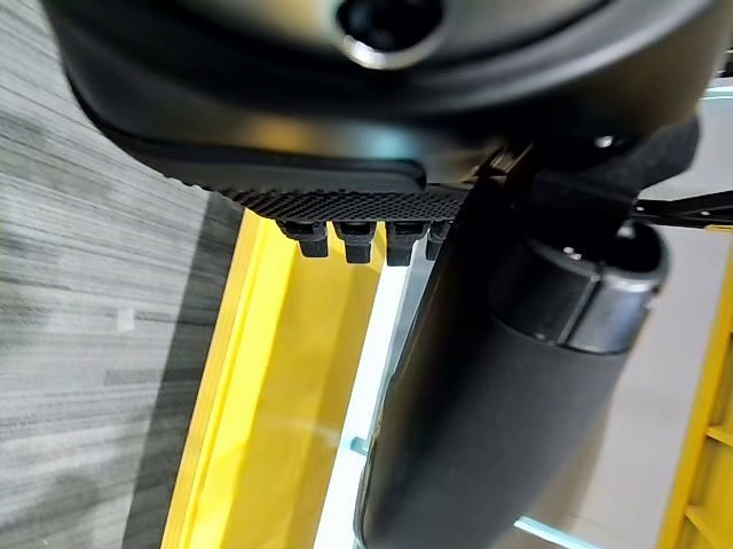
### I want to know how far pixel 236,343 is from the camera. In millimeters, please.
623 millimeters

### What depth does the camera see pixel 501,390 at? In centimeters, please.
7.3 centimeters

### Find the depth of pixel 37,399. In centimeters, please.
54.4 centimeters

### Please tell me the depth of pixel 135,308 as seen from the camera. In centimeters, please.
64.6 centimeters

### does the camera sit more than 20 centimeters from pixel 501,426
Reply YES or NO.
NO

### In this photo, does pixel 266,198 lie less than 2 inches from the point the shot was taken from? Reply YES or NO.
NO

